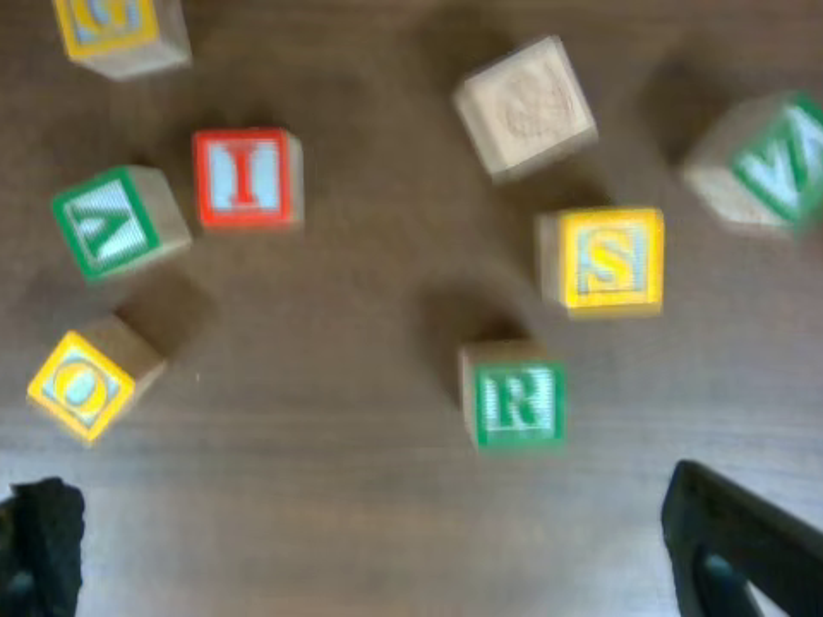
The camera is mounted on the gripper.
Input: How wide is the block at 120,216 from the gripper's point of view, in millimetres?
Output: 40mm.
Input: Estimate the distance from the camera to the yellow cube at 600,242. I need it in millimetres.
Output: 179mm.
